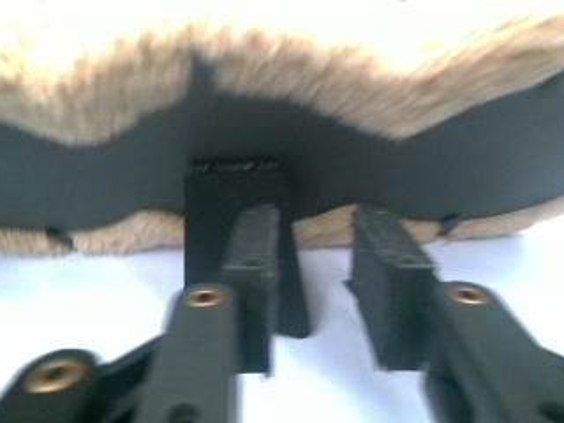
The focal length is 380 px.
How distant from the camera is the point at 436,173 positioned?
144 mm

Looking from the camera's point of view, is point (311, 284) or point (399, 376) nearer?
point (399, 376)

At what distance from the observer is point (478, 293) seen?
0.07 meters

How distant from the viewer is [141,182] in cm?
14.3

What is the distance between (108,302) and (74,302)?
1.4cm

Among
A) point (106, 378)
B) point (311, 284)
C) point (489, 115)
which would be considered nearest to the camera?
point (106, 378)

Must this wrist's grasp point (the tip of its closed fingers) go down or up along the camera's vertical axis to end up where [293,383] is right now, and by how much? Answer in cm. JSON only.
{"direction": "down", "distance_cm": 5.6}

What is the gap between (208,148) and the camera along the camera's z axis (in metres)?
0.13

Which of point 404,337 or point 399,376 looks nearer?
point 404,337

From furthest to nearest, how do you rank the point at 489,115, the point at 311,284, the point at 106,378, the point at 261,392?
the point at 311,284
the point at 261,392
the point at 489,115
the point at 106,378

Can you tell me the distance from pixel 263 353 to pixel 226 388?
2.6cm

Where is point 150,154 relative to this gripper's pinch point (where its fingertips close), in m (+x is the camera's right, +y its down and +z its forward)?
(-0.053, -0.028, 0.017)

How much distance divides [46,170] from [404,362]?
13.0 centimetres

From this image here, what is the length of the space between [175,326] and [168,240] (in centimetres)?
11.8

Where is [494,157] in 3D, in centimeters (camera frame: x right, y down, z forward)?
(7.6, -1.9, 13.7)

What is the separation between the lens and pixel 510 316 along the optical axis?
6.6 centimetres

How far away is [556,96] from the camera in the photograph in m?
0.11

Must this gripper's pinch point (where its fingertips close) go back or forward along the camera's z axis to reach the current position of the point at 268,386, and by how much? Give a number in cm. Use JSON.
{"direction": "forward", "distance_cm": 3.0}

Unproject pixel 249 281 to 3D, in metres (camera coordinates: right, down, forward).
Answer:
(-0.006, 0.014, 0.075)

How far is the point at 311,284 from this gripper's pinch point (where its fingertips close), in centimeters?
6.6

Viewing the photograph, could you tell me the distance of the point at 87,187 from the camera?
5.66 inches

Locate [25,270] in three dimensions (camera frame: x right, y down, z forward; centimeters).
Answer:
(-11.9, 2.8, 17.6)

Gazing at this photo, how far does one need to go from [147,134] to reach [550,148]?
0.453 ft

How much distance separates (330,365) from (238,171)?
0.271 feet

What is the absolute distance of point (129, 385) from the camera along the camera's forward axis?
0.06 metres

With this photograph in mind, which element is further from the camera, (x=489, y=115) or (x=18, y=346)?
(x=18, y=346)

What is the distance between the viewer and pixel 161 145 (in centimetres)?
12.5
